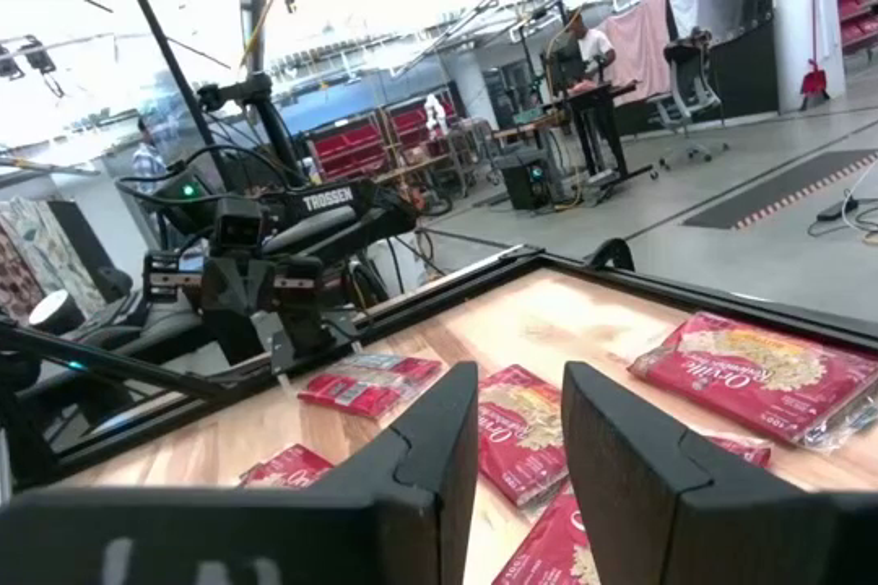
Query: With the camera's rightward direction counted as positive, is the sideways correction the gripper needs to line up with the red wrapper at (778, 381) positive or negative?
Result: Positive
Query: Looking at this photo directly, which side of the picture is the red wrapper on, left or right?
Result: Right
